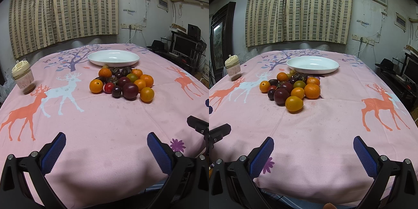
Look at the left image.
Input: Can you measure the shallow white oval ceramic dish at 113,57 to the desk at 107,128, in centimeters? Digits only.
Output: 44.1
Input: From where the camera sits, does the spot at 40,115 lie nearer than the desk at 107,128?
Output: Nope.
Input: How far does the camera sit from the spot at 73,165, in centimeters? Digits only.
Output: 13.1
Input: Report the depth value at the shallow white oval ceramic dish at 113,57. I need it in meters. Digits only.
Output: 0.501
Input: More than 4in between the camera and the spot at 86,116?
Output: Yep.
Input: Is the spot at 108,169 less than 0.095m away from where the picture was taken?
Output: Nope.
